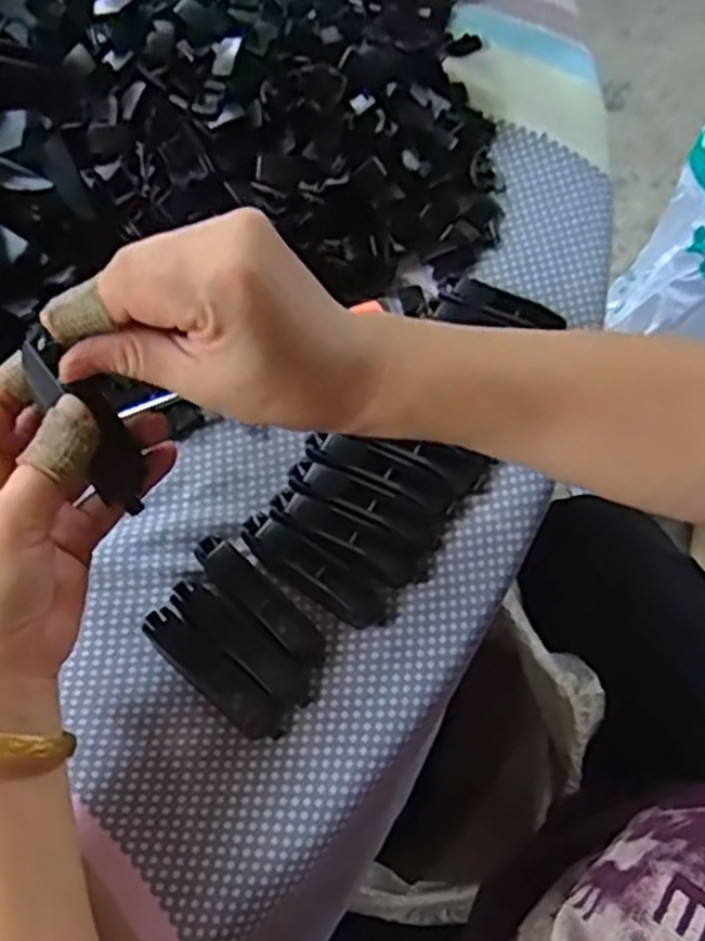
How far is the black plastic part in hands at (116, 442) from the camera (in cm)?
31.7
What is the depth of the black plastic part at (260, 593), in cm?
37.7
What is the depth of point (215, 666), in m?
0.360
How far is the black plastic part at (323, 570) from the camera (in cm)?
37.6
